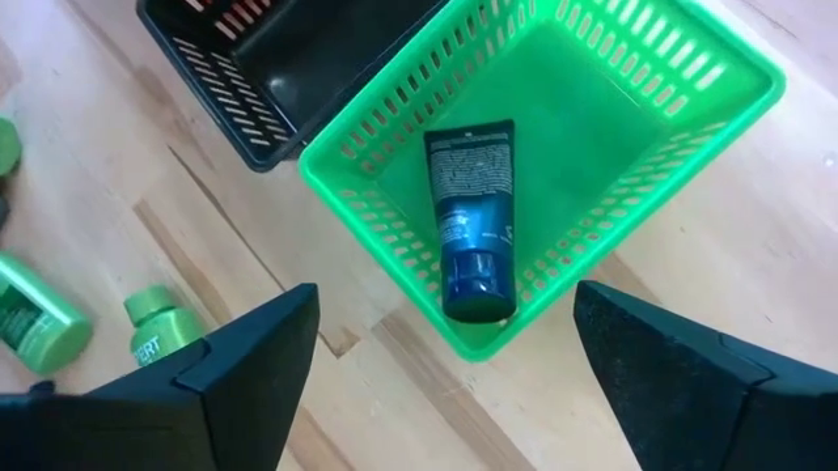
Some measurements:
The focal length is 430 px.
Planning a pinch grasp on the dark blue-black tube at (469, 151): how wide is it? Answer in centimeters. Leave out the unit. 3
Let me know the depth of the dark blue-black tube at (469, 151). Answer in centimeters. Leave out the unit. 20
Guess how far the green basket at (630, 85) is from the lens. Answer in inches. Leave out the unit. 8
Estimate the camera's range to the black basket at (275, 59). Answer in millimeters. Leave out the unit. 244
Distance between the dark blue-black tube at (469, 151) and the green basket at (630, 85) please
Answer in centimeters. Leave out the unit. 8
